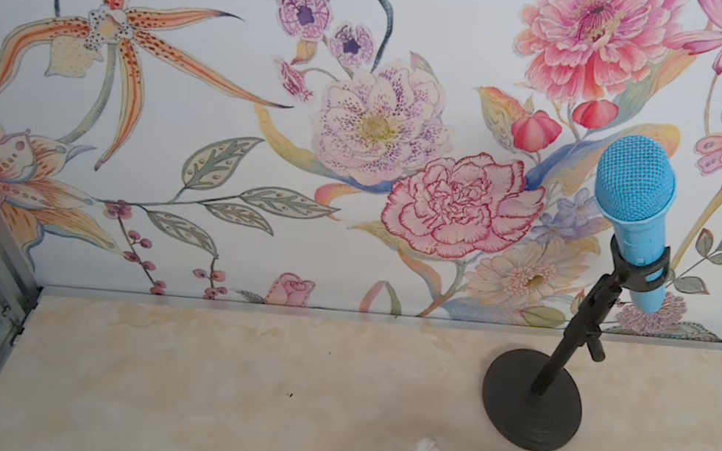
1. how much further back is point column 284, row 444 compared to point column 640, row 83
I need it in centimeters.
7.9
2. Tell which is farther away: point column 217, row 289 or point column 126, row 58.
point column 217, row 289
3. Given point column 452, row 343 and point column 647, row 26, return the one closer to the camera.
point column 647, row 26
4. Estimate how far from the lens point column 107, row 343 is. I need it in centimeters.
52.3
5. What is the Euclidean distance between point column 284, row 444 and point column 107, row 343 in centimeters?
19.9
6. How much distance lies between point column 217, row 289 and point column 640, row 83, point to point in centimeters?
46.4
